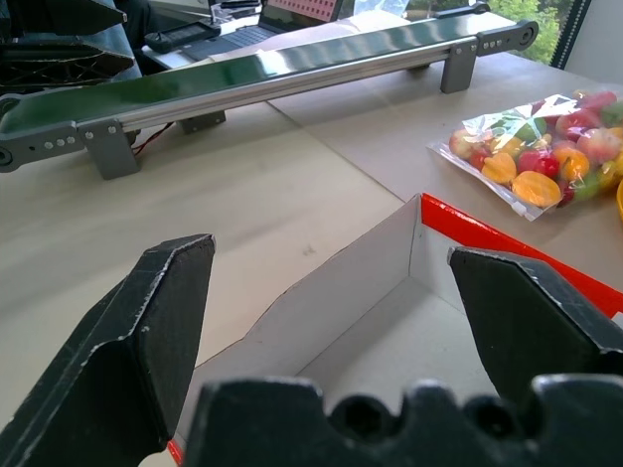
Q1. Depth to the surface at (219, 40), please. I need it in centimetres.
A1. approx. 90.7 centimetres

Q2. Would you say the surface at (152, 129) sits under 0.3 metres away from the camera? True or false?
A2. false

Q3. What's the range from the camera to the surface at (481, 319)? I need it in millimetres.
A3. approx. 89 millimetres

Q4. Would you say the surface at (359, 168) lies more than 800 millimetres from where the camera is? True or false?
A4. false

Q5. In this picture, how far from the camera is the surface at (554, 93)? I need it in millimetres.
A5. approx. 481 millimetres

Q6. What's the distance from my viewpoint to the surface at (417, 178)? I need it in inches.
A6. approx. 14.8 inches

